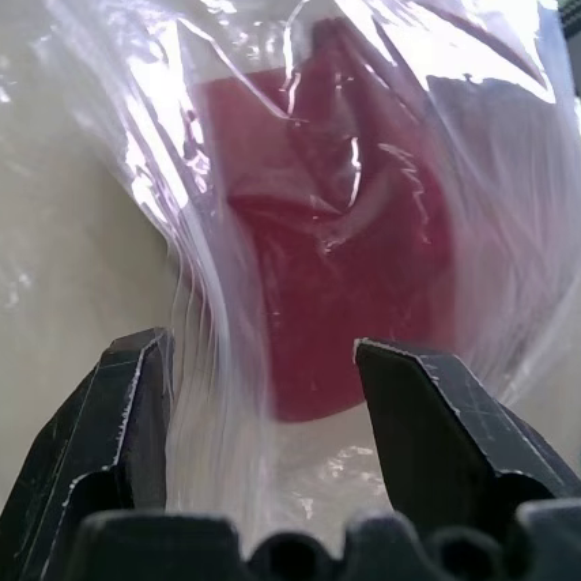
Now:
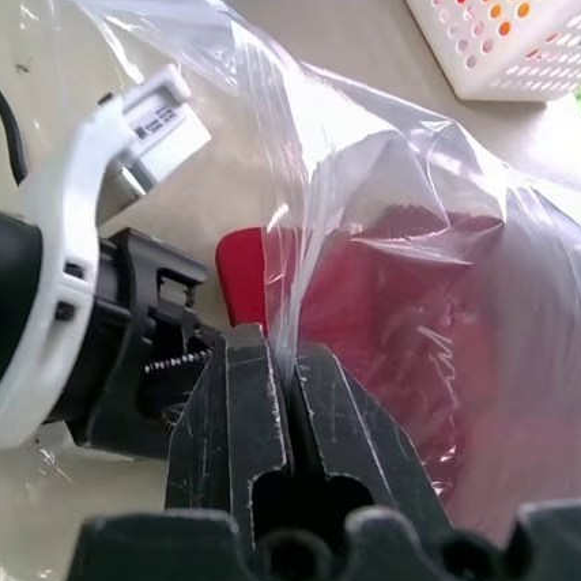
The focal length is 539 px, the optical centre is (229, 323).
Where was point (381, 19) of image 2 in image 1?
out of view
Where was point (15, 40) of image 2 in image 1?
out of view
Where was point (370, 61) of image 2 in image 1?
out of view
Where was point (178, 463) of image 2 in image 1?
on the gripper
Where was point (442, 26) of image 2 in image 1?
out of view
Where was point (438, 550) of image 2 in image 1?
on the gripper
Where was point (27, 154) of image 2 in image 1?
out of view
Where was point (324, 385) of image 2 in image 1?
on the gripper
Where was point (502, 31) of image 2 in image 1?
out of view
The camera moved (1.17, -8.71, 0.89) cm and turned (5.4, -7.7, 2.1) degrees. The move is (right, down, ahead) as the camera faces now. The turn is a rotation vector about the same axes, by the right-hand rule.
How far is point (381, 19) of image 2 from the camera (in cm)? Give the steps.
In image 1: out of view, so can't triangulate
Depth by eye ≈ 37.4 cm
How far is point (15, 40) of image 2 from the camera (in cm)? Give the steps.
In image 1: out of view, so can't triangulate
Depth by eye ≈ 21.5 cm
